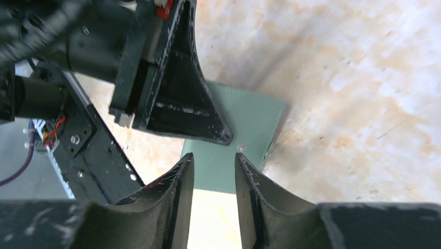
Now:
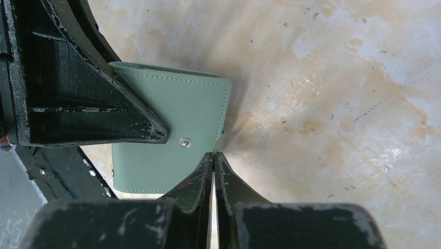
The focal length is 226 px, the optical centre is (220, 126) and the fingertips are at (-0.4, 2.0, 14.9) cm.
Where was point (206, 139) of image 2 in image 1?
[257, 147]
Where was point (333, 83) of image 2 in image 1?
[360, 111]
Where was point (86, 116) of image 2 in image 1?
[179, 116]
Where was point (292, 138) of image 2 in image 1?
[327, 151]
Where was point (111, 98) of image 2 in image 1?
[203, 104]
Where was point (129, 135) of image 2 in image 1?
[205, 135]
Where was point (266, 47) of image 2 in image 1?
[309, 82]
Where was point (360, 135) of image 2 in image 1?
[381, 150]
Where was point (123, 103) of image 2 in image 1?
[208, 109]
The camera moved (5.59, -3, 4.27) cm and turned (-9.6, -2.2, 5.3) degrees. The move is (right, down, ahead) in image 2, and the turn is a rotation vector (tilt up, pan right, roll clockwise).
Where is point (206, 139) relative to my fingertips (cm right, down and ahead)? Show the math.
In image 1: (257, 147)
Lens distortion: small
Without the rotation = (257, 147) rotated by (9.6, 2.2, -5.3) degrees = (266, 105)
Shift in x = 266 - 206 = 60 px
Pixels from centre = 266 - 220 = 46 px
Depth = (focal length * move right - pixels from centre * move ahead) / shift = (226 * 5.59 - 46 * 4.27) / 60 = (1263.34 - 196.42) / 60 = 1066.92 / 60 = 17.8 cm
Right of the camera = (x - centre x) * depth / focal length = (206 - 220) * 17.8 / 226 = -1.1 cm
Down from the camera = (y - centre y) * depth / focal length = (139 - 126) * 17.8 / 226 = 1.0 cm
From the fingertips = (right, down, depth) - fingertips = (-1.1, 1.0, 17.8) - (-0.4, 2.0, 14.9) = (-0.7, -1.0, 2.9) cm
Between the fingers? no
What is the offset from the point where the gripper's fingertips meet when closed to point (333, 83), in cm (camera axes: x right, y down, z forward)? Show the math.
In image 1: (360, 111)
Lens distortion: small
Without the rotation = (360, 111) rotated by (9.6, 2.2, -5.3) degrees = (373, 57)
Shift in x = 373 - 333 = 40 px
Pixels from centre = 373 - 220 = 153 px
Depth = (focal length * move right - pixels from centre * move ahead) / shift = (226 * 5.59 - 153 * 4.27) / 40 = (1263.34 - 653.31) / 40 = 610.03 / 40 = 15.3 cm
Right of the camera = (x - centre x) * depth / focal length = (333 - 220) * 15.3 / 226 = 7.7 cm
Down from the camera = (y - centre y) * depth / focal length = (83 - 126) * 15.3 / 226 = -2.9 cm
From the fingertips = (right, down, depth) - fingertips = (7.7, -2.9, 15.3) - (-0.4, 2.0, 14.9) = (8.1, -4.9, 0.4) cm
Between the fingers? no
